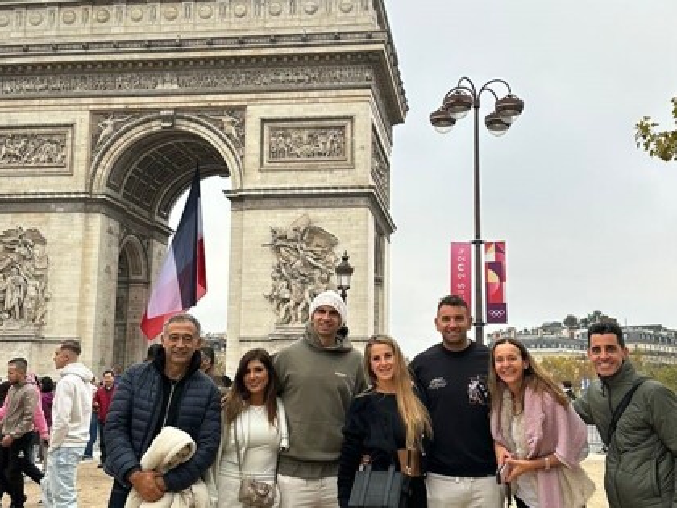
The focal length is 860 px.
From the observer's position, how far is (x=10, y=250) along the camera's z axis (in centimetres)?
2649

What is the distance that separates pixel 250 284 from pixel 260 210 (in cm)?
223

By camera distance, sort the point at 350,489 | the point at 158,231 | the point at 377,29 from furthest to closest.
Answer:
the point at 158,231 → the point at 377,29 → the point at 350,489

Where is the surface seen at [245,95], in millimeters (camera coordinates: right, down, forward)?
(-2844, -4849, 26565)

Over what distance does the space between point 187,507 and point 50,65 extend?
988 inches

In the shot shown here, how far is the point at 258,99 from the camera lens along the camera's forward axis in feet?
86.8

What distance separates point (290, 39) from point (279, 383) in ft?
72.2

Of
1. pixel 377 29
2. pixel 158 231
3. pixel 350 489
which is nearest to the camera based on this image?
pixel 350 489

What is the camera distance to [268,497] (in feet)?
16.0

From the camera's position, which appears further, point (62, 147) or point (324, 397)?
point (62, 147)

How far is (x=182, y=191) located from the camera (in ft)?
110

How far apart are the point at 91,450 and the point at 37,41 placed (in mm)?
15525

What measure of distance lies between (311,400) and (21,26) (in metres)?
26.3

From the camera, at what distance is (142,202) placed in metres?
30.6

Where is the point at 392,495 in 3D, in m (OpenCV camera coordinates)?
(0.27, 1.21, 4.33)

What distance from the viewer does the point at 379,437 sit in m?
4.50

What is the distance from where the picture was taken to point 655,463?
13.8ft

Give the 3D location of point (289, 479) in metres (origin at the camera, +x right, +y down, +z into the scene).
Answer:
(-0.29, 1.31, 5.03)

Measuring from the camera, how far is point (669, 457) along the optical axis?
420cm

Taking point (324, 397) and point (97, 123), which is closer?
point (324, 397)

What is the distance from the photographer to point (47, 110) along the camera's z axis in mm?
27370

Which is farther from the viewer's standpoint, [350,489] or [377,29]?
[377,29]

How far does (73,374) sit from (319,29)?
1974 centimetres
